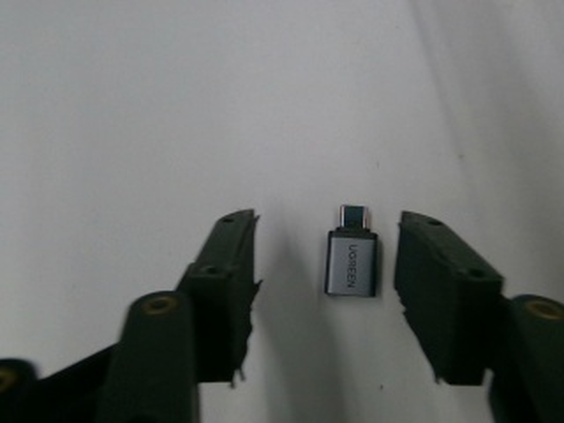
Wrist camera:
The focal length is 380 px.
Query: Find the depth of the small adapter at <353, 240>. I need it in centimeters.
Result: 11.1 centimeters or so.
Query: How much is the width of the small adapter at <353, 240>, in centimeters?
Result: About 1.4 centimeters, judging by the image.
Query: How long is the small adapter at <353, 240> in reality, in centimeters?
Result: It's 2.6 centimeters long.
